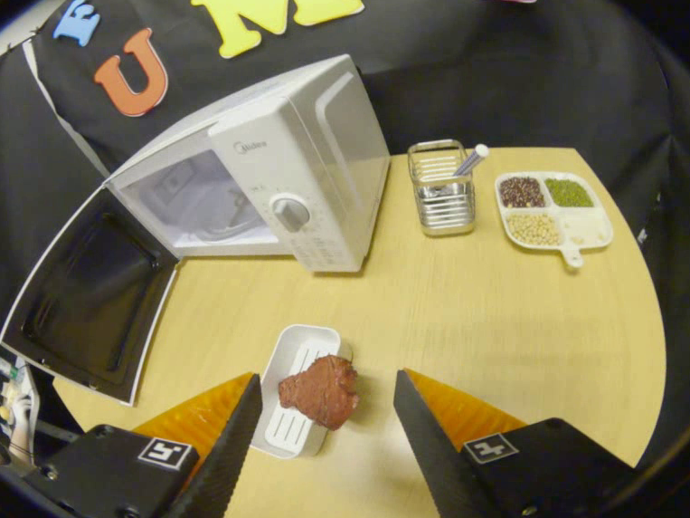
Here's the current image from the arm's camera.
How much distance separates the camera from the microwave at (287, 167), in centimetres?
I'd estimate 24.4 centimetres.
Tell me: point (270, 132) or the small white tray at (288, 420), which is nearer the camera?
Point (270, 132) is the nearer one.
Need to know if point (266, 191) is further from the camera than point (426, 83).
no
